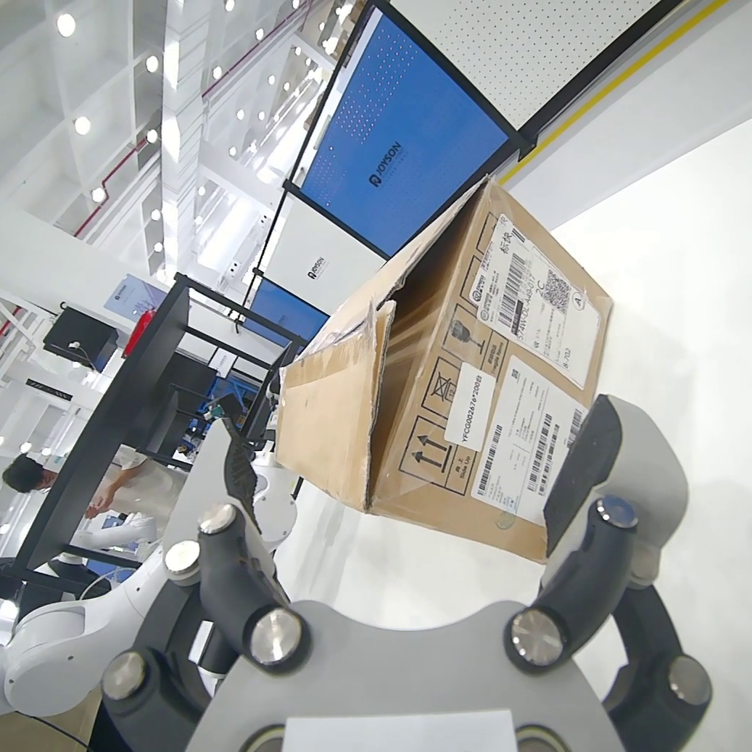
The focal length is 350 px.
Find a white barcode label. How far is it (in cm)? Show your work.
Pixel: (529, 447)
Edges: (501, 508), (549, 382)
Span in the image = √((549 − 501)² + (508 − 382)²) = 135 px
True span ≈ 9.9 cm
Distance from the camera = focal length × true span ÷ span in the image = 350 × 9.9 ÷ 135 = 25.7 cm
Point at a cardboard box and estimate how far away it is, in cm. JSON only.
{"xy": [438, 402], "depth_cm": 21.3}
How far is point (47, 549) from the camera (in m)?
0.710
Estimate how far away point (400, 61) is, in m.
1.803
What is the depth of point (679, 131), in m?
1.130
